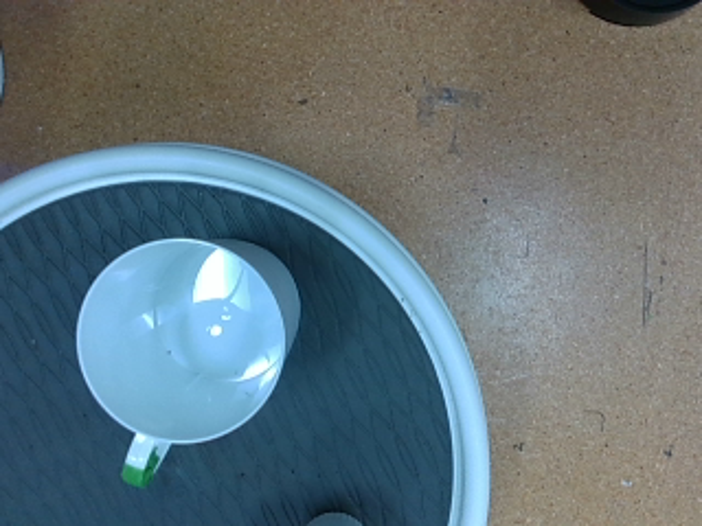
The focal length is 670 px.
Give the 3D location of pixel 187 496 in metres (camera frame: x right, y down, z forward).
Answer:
(-0.082, 0.111, 0.319)

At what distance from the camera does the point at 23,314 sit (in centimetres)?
31.7

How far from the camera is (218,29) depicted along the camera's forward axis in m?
0.480

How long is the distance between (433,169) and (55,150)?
270mm

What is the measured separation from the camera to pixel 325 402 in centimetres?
31.6

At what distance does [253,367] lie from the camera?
11.89 inches

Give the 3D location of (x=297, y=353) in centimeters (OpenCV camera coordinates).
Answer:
(-3.0, 4.3, 31.5)

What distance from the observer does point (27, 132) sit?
18.99 inches

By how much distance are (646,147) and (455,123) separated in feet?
0.449

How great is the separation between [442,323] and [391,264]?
0.035 metres

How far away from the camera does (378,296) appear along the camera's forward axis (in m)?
0.312

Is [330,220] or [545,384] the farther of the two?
[545,384]

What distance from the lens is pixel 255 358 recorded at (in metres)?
0.304

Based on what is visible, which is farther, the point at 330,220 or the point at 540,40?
the point at 540,40

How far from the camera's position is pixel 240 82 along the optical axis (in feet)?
1.577

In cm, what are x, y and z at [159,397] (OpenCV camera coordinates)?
(-8.0, 5.3, 26.5)

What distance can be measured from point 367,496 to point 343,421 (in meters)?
0.037

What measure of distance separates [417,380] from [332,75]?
0.840ft

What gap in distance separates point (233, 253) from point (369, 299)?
0.093 metres

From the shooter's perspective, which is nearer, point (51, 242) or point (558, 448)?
point (51, 242)

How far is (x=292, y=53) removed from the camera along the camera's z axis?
480 mm
